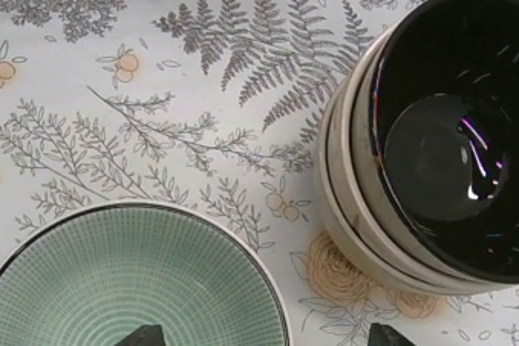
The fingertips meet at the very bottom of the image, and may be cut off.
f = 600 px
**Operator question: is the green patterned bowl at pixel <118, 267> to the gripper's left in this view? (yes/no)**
Yes.

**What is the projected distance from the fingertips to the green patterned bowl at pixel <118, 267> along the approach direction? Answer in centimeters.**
7.7 centimeters.

